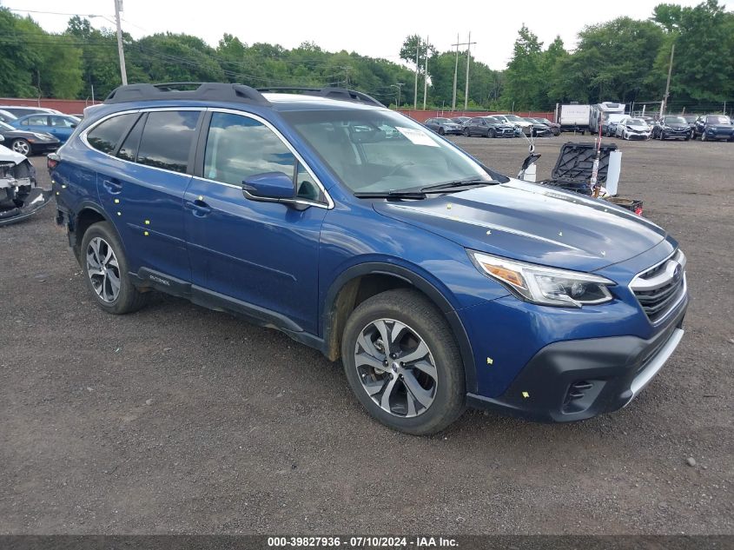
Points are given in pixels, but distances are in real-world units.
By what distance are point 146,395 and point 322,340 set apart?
49.5 inches

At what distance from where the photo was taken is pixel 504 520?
2.75m

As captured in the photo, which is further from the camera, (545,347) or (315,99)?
(315,99)

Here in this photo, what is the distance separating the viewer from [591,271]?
9.46ft

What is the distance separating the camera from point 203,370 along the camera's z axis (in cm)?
428

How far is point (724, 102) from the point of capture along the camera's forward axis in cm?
5975

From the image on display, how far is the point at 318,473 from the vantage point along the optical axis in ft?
10.2

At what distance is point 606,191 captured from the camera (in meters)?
9.16

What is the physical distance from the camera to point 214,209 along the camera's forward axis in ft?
13.2

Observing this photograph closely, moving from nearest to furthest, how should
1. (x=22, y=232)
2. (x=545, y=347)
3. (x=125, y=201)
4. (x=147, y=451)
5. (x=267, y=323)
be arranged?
(x=545, y=347), (x=147, y=451), (x=267, y=323), (x=125, y=201), (x=22, y=232)

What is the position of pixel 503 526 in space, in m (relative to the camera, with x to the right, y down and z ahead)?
(0.62, 1.14, 2.71)

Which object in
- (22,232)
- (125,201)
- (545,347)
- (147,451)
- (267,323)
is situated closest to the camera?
(545,347)

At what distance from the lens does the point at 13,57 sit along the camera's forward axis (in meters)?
72.1

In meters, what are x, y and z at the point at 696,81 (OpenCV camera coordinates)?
(37.28, -21.94, 67.69)

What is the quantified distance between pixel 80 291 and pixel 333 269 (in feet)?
12.0

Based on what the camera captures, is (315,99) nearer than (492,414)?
No

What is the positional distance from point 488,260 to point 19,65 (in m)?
86.7

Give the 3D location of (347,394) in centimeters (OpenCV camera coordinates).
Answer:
(-13, 79, 393)

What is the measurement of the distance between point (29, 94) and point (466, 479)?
86618mm

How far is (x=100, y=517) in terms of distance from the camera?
277 cm

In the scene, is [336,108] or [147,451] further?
[336,108]

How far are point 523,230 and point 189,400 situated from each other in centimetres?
234

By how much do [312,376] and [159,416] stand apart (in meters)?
1.04
